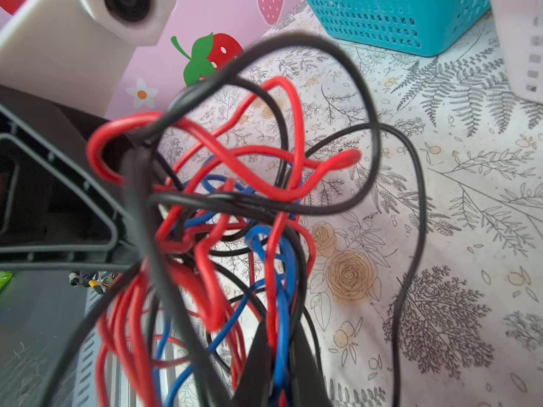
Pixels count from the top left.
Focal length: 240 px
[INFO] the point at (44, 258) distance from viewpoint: 93 mm
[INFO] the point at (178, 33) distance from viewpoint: 512 mm
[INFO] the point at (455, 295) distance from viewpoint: 150 mm
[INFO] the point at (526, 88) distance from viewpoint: 168 mm
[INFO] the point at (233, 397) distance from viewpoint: 62 mm
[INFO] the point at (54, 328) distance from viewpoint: 354 mm
